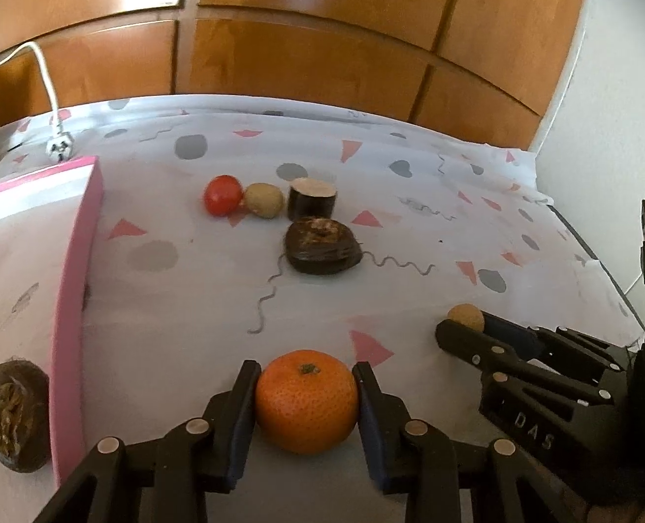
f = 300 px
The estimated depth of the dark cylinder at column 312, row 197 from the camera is 0.204 metres.
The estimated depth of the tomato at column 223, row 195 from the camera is 0.190 metres.
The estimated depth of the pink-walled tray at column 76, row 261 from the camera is 0.120 metres.
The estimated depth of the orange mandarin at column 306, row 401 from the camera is 0.087 metres.
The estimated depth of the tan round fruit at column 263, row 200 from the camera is 0.201 metres.
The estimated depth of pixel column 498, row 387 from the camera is 0.095 metres.
